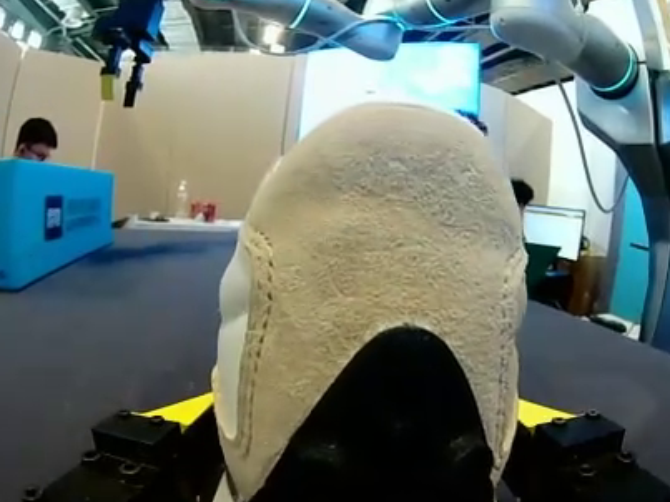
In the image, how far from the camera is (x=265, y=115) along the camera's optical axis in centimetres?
220.3

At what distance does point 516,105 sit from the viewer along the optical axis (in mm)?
2369

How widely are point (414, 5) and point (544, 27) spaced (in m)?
0.295

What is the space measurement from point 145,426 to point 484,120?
2593 millimetres

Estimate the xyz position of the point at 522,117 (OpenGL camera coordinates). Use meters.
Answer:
(1.509, 1.114, -2.429)

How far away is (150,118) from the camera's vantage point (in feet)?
7.068

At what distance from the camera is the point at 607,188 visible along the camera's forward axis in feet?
6.980

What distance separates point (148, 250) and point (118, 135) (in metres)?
2.170

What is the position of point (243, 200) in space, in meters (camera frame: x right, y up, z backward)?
(-0.607, 0.336, -2.261)

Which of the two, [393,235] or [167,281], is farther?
[167,281]

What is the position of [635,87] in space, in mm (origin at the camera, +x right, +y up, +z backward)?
(522, 301, -398)

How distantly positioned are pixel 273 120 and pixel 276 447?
2.379 m

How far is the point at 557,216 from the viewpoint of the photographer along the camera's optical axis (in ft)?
7.115

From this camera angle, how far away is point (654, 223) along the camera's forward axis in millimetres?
473

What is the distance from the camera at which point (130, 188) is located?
7.189 ft

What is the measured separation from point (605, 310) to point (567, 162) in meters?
1.347

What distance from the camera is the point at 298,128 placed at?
2238 millimetres

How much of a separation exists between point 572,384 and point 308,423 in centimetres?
22.9

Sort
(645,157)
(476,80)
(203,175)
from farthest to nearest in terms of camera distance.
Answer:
(203,175) > (476,80) > (645,157)

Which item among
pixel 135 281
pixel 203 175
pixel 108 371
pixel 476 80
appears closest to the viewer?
pixel 108 371

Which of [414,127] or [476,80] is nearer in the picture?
[414,127]

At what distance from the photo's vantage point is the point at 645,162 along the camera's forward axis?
42.3 cm
